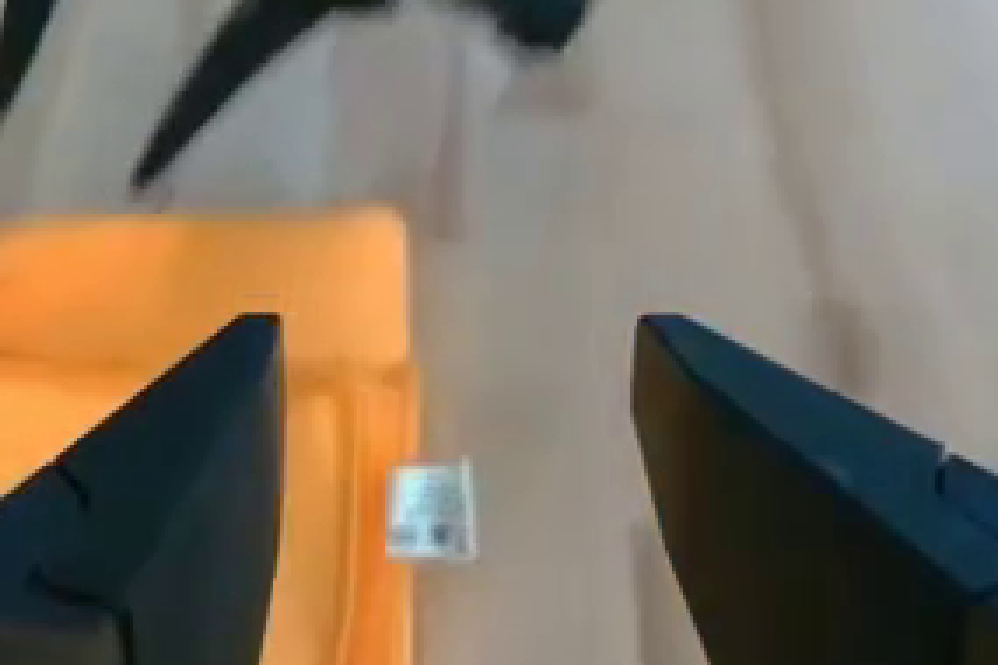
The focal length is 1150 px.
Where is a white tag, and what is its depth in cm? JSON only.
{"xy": [435, 505], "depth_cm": 27.8}
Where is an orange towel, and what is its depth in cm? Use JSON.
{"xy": [29, 316], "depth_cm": 30.7}
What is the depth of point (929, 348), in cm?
30.7
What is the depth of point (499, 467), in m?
0.29
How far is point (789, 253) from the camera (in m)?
0.33
